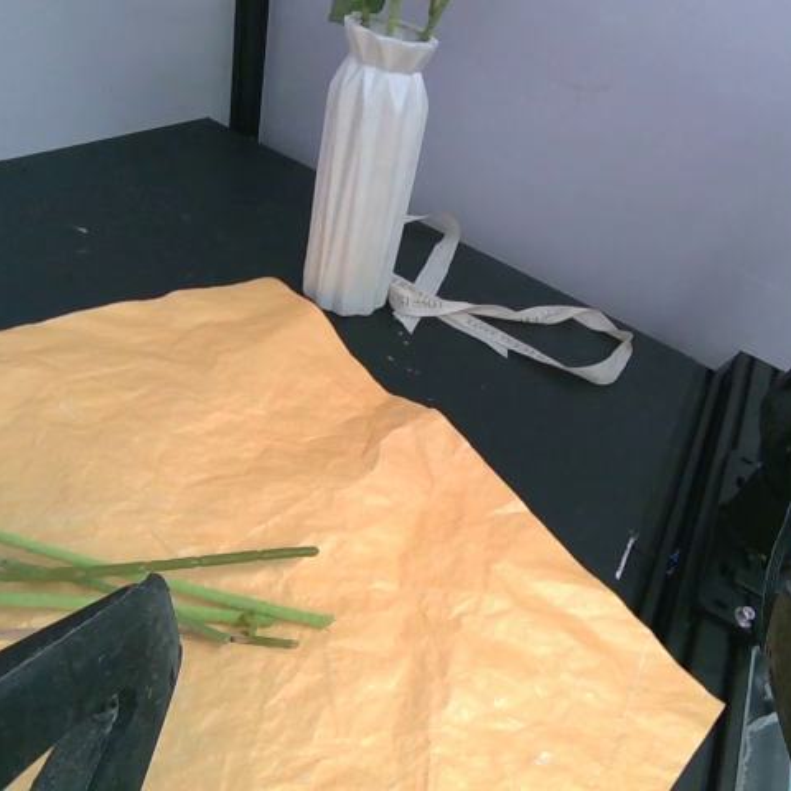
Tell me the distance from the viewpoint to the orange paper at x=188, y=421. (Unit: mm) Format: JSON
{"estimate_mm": 452}
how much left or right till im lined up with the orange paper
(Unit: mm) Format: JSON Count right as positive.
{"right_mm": -203}
